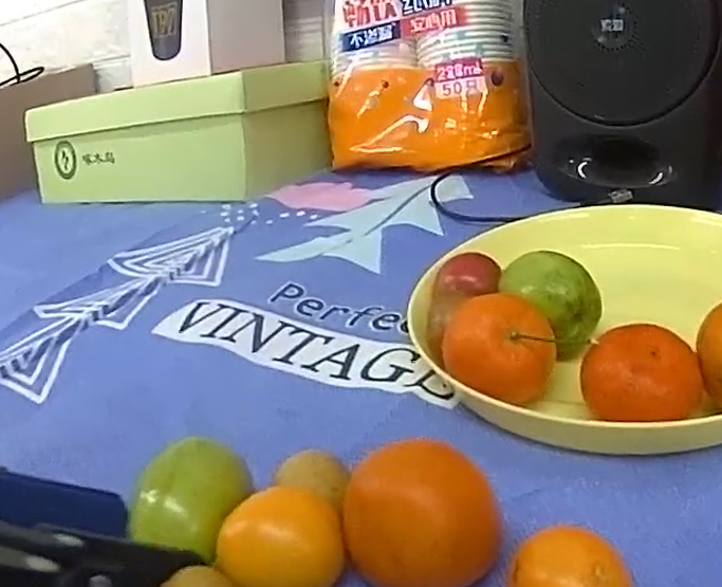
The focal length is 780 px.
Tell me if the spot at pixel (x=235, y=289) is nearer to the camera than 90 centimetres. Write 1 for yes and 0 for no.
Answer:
1
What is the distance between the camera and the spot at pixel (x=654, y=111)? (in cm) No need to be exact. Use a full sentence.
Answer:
Along the camera's viewing axis, the spot at pixel (x=654, y=111) is 42 centimetres out.
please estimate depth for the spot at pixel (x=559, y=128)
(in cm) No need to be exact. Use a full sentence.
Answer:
From the lens, the spot at pixel (x=559, y=128) is about 47 centimetres away.
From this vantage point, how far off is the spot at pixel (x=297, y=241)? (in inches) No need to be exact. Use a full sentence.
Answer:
From the lens, the spot at pixel (x=297, y=241) is about 19 inches away.
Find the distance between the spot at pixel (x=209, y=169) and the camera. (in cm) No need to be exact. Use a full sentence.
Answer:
From the viewpoint of this photo, the spot at pixel (x=209, y=169) is 58 centimetres away.
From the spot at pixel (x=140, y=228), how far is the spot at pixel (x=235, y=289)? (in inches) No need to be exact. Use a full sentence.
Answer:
The vector from the spot at pixel (x=140, y=228) to the spot at pixel (x=235, y=289) has a length of 7 inches.
